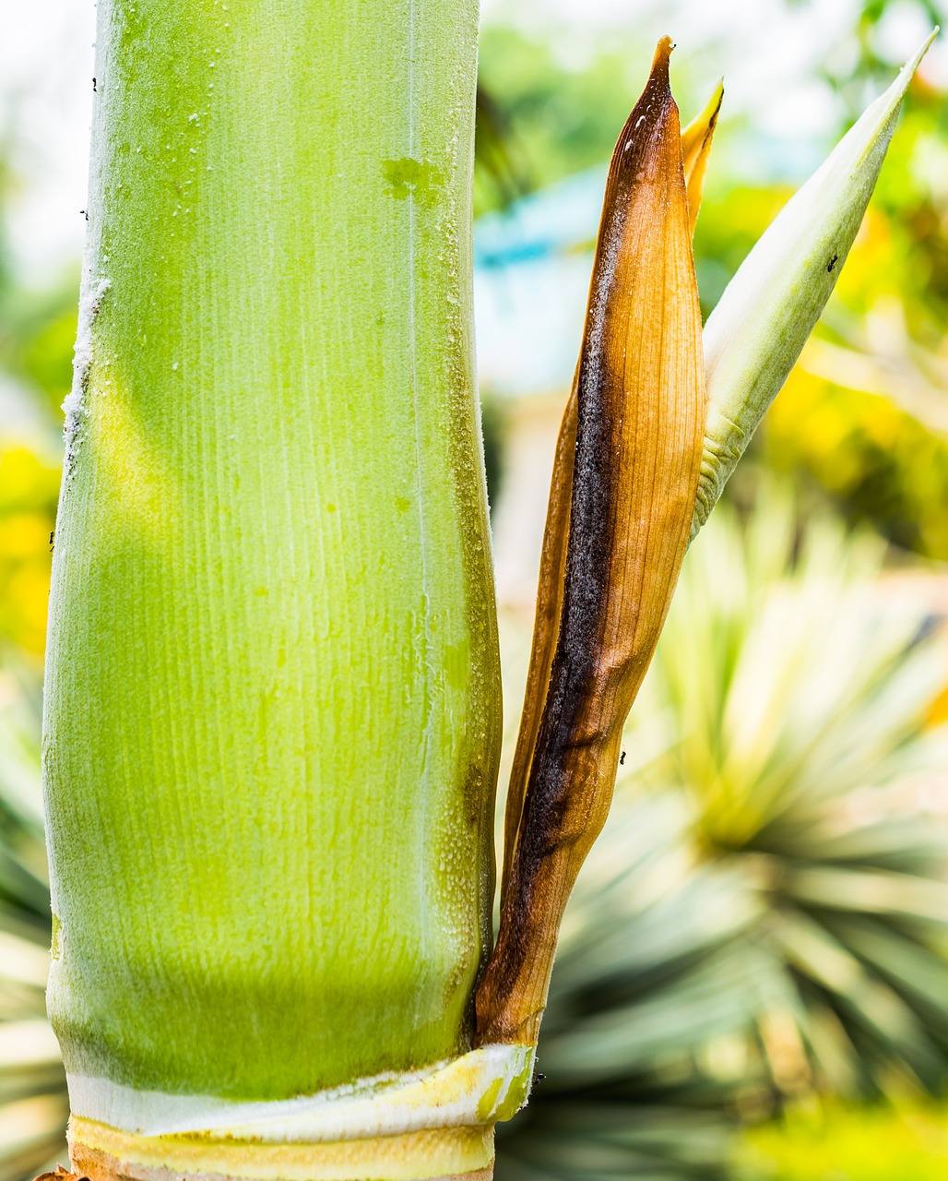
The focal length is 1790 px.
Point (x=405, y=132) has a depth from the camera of 47.4 cm.
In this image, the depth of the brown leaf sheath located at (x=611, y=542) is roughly 47.7 cm.
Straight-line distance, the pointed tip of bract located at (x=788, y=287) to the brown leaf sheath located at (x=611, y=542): 8.4 cm.
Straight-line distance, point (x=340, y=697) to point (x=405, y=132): 15.0 cm.
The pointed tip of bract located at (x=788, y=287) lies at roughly 48.2 cm from the camera.
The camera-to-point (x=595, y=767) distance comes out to 47.9 cm.
